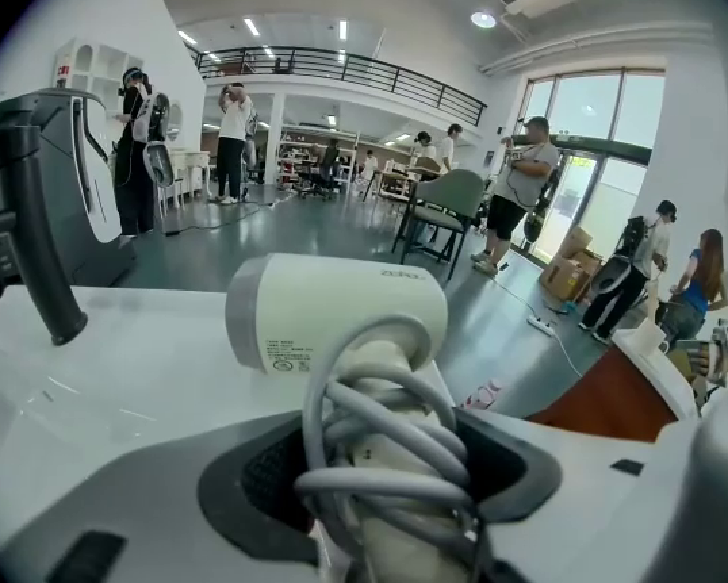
- the depth at the point at x=540, y=321?
[a] 2.280 metres
[b] 1.238 metres
- b
- Give the depth of the point at x=505, y=371 relative to the camera.
[a] 3.755 metres
[b] 1.741 metres
[c] 0.808 metres
[d] 0.374 metres
- c
- Out of the point at x=249, y=141 and the point at x=451, y=326, which is closer in?
[a] the point at x=249, y=141
[b] the point at x=451, y=326
- b
